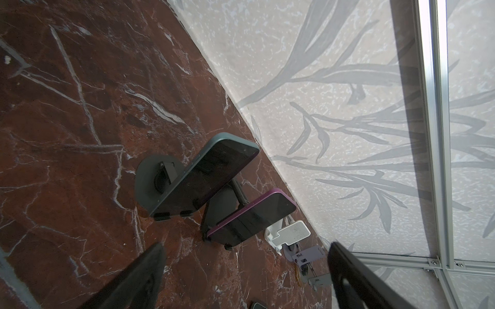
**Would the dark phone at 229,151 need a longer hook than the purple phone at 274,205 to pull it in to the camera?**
no

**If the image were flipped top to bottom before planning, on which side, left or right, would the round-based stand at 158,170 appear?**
left

